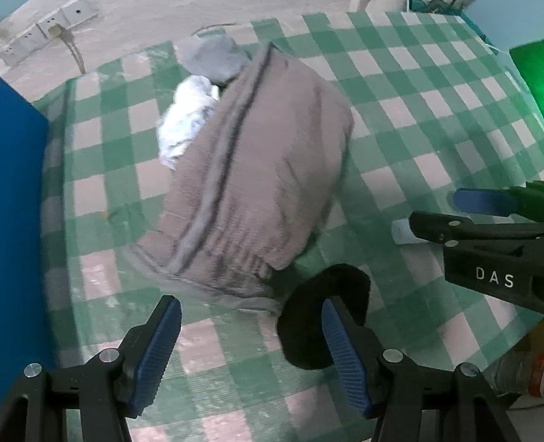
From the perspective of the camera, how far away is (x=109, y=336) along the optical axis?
0.169 meters

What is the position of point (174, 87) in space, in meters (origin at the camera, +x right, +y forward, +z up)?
(-0.095, 0.245, 0.135)

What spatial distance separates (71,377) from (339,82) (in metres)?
0.304

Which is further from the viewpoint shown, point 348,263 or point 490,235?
point 348,263

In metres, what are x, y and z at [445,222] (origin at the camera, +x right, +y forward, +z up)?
(0.103, 0.143, 0.000)

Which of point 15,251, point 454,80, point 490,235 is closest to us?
point 490,235

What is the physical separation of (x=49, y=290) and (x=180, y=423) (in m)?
0.157

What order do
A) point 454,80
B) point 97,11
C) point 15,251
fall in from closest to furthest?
1. point 15,251
2. point 454,80
3. point 97,11

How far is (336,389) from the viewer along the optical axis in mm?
163

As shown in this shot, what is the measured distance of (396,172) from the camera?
0.232 metres

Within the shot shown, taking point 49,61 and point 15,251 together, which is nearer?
point 15,251

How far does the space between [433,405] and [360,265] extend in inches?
5.76

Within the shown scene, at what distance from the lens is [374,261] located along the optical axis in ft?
0.670

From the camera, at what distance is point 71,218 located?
0.191 m

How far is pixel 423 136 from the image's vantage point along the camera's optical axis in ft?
0.800

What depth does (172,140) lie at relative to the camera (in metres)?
0.186

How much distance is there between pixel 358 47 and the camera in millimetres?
268

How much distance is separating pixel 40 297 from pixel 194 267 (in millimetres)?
184

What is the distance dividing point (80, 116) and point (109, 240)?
145 mm

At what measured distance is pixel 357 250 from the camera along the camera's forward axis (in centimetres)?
20.8

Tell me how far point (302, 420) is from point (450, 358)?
0.119m

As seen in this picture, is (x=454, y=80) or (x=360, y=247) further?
(x=454, y=80)

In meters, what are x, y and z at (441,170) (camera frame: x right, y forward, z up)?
(0.166, 0.233, 0.050)
